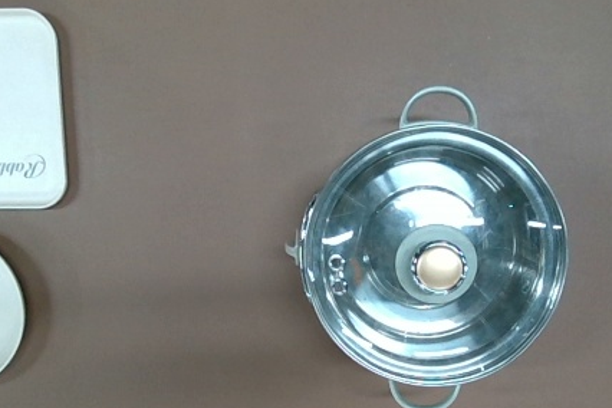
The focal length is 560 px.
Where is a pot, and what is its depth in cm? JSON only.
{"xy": [430, 250], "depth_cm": 46.2}
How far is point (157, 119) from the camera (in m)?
0.629
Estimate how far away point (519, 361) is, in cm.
65.3
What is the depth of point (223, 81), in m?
0.620
